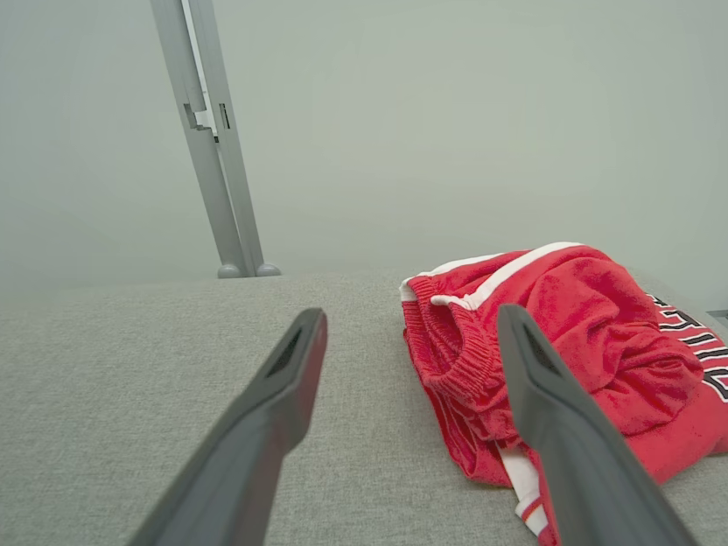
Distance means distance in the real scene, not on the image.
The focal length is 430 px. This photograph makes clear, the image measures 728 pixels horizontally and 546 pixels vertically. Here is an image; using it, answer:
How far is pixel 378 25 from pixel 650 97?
42.4 cm

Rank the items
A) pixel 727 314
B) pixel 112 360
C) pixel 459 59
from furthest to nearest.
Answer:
pixel 727 314, pixel 459 59, pixel 112 360

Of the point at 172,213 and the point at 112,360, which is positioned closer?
the point at 112,360

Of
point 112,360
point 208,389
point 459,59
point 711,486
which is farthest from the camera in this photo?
point 459,59

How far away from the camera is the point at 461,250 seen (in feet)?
2.472

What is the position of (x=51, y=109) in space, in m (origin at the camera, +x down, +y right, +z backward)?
(-0.241, -0.461, -0.664)

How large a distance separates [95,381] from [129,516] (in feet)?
0.412

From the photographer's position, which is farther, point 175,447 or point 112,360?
point 112,360

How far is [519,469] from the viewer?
8.75 inches

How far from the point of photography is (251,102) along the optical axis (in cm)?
64.9

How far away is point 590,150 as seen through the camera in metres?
0.669

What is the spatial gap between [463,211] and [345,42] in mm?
310

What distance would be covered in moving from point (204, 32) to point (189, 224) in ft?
0.963

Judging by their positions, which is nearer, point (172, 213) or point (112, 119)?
point (112, 119)

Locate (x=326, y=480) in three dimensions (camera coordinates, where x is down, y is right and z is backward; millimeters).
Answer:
(114, -20, -235)

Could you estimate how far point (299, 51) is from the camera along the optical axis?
615mm

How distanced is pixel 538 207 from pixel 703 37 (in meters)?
0.333

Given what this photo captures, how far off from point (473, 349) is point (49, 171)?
2.509 feet

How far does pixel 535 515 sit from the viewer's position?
7.86 inches

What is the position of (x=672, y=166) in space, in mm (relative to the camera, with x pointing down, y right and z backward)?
(-177, 511, -679)

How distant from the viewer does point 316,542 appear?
0.207m

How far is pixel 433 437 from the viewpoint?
25.5 cm

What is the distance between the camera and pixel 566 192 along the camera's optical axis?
70.1 cm
